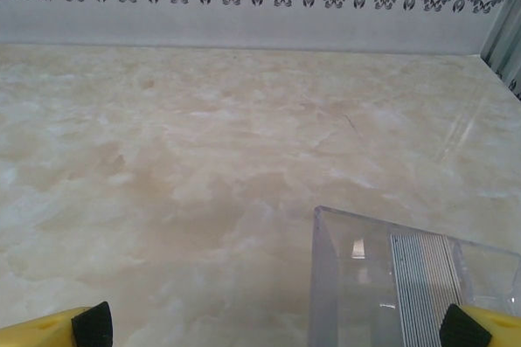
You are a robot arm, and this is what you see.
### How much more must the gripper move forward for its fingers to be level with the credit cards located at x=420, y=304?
About 75 millimetres, forward only.

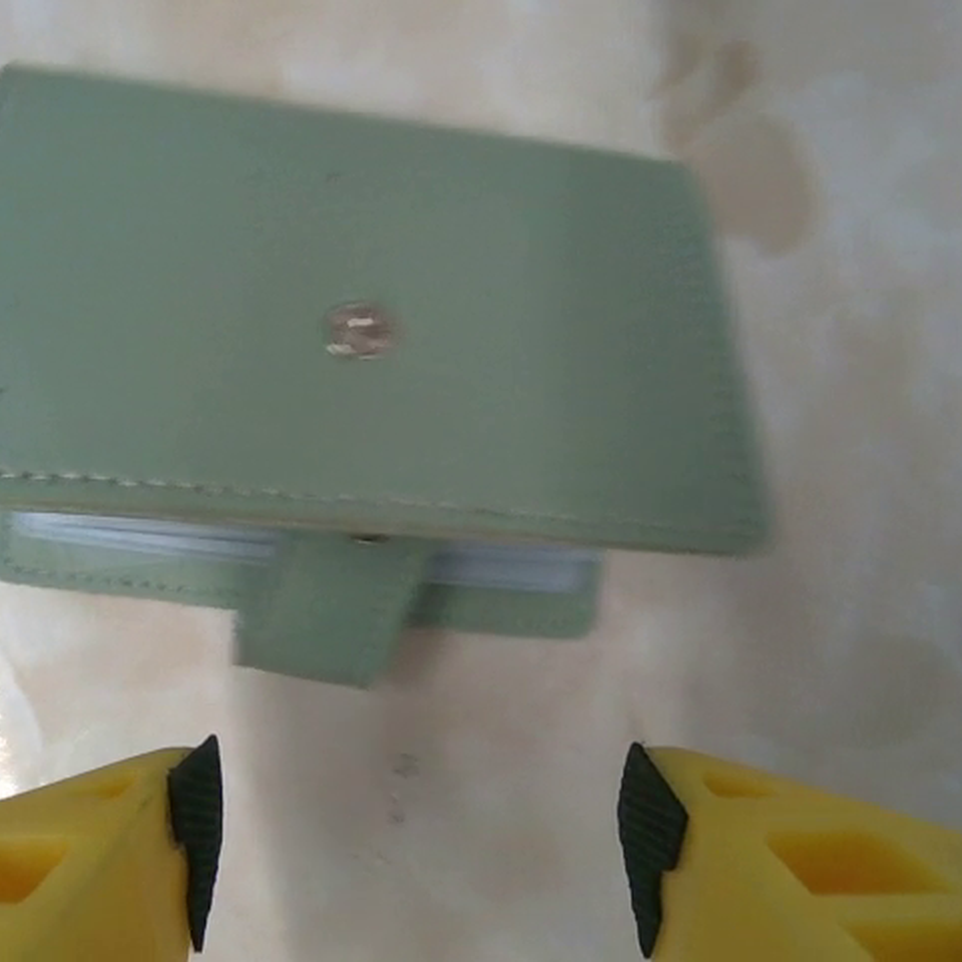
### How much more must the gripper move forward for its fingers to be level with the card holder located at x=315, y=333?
About 26 millimetres, forward only.

